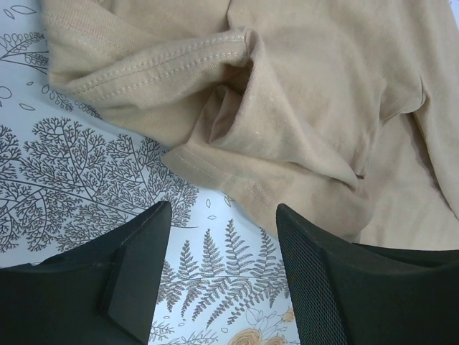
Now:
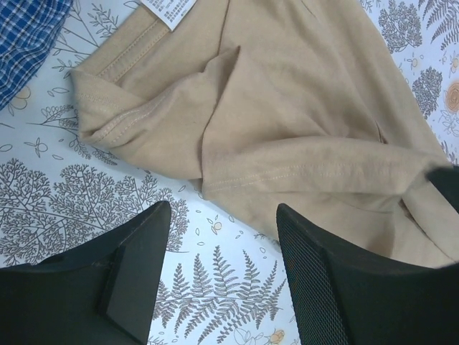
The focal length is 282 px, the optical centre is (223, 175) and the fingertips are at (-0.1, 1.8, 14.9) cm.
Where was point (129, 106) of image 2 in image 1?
[121, 41]
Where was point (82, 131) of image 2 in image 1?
[54, 71]
